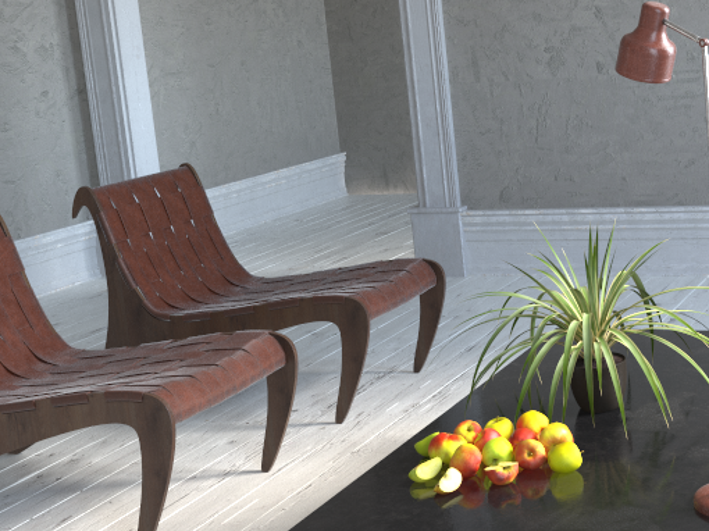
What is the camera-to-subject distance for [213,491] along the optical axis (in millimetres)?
3242

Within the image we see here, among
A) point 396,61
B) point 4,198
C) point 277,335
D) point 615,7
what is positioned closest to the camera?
point 277,335

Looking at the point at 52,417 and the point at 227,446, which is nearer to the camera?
the point at 52,417

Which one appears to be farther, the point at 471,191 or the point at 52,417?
the point at 471,191

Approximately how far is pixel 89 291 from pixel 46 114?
2.85ft

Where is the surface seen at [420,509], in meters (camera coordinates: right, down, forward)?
(0.12, 0.42, 2.18)

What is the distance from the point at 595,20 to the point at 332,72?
11.8 ft

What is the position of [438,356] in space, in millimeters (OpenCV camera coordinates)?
(286, 308, 4206)

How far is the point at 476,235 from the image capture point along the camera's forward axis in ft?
17.6

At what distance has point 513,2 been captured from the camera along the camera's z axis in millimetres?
5055

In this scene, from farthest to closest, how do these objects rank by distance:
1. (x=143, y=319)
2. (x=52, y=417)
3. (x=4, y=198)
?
(x=4, y=198) > (x=143, y=319) > (x=52, y=417)

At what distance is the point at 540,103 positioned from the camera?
509cm

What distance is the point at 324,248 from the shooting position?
6502 millimetres

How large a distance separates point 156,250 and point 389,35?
4309 millimetres

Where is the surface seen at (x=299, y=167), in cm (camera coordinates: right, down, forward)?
(-34, -62, 791)

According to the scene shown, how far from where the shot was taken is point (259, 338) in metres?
3.19

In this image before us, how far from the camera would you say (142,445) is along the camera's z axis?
2.84 meters

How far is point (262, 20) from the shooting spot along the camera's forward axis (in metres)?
7.61

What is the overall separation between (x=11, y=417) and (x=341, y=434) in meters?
0.91

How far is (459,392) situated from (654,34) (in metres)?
2.00

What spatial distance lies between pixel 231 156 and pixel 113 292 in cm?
349

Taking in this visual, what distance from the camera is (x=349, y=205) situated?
7.94m

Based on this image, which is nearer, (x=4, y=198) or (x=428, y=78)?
(x=428, y=78)
